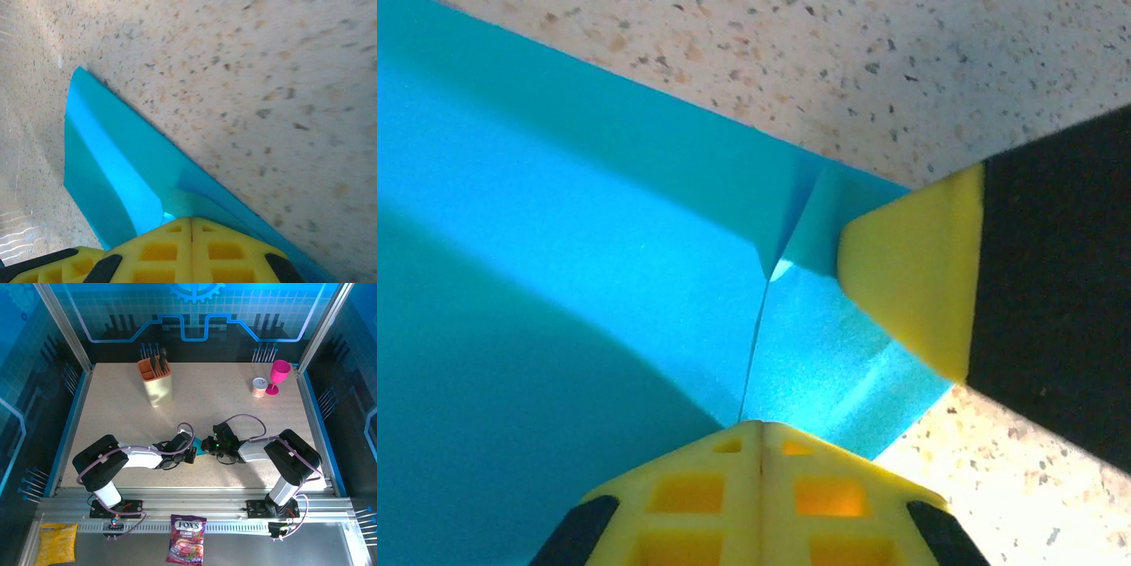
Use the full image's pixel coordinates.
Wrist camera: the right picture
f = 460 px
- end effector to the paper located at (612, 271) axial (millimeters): 14
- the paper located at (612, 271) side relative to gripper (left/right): left
